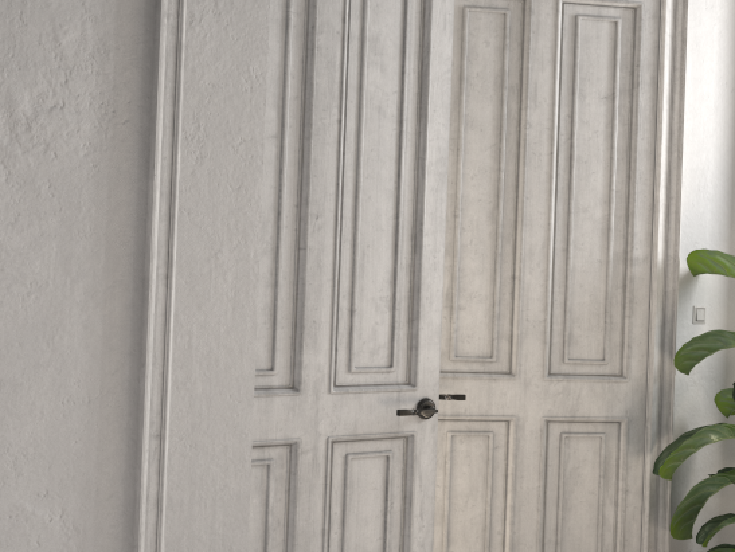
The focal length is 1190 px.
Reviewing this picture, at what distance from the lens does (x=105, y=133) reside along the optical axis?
3.78m

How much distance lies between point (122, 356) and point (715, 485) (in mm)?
2565

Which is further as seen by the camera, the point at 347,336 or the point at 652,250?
the point at 652,250

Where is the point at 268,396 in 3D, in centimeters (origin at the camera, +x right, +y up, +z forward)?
(-34, -42, 415)

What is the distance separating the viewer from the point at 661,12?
503 centimetres

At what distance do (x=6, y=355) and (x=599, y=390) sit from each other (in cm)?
251

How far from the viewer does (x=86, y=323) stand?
3.78m

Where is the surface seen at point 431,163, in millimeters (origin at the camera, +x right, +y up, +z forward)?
(243, 425, 4465)

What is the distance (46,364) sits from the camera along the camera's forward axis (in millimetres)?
3720

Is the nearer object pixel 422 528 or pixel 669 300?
pixel 422 528

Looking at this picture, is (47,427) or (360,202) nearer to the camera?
(47,427)

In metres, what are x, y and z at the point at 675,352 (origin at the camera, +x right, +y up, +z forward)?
(1.32, -0.33, 5.07)

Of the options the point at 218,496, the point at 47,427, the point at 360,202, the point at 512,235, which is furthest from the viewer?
the point at 512,235

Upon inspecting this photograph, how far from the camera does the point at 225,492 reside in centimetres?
405

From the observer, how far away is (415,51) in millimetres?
4433

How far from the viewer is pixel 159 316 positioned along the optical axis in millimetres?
3899

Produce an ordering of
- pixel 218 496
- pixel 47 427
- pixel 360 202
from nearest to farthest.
pixel 47 427 → pixel 218 496 → pixel 360 202

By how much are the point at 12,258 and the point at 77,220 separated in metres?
0.23

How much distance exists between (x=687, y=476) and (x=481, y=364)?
107 cm

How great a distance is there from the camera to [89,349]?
379 centimetres

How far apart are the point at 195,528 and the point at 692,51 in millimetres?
2923

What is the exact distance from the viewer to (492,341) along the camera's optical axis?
5.00m

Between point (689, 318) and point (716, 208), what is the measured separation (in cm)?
51
